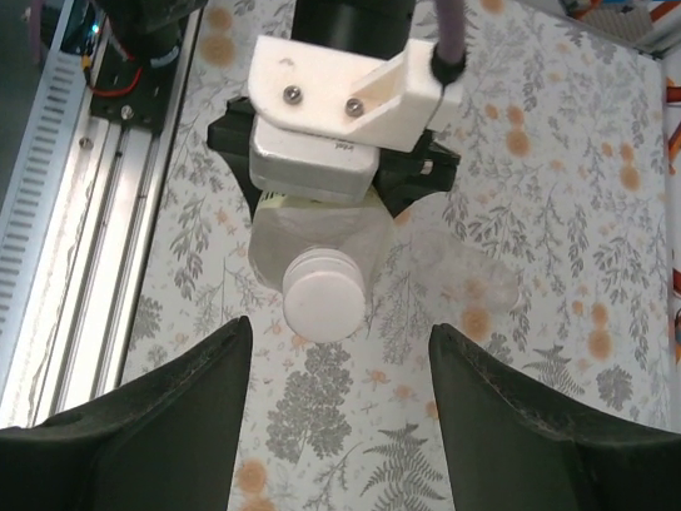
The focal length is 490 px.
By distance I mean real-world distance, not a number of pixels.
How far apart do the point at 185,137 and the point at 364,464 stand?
0.397m

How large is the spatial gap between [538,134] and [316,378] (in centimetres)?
46.3

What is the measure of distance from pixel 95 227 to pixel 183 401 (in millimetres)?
450

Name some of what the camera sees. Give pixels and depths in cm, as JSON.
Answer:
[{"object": "small round white plastic cap", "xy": [328, 301], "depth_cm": 17.2}]

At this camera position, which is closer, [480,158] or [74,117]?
[74,117]

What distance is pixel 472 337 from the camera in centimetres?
59.0

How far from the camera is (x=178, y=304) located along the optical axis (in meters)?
0.490

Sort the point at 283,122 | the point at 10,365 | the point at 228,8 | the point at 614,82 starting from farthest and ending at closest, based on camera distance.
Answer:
the point at 614,82 → the point at 228,8 → the point at 10,365 → the point at 283,122

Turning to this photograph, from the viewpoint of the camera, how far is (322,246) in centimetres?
19.8

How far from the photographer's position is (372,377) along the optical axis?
0.539 m

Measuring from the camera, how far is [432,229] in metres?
0.603

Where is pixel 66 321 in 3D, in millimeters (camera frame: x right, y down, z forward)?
(-254, 61, 456)

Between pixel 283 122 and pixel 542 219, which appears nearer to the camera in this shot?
pixel 283 122

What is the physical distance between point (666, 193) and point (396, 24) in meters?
0.718

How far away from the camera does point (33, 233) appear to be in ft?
1.517

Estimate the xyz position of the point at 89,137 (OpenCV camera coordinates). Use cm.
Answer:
(-25.2, -11.9, 49.7)

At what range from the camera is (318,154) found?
0.157 meters

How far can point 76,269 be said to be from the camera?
0.468m
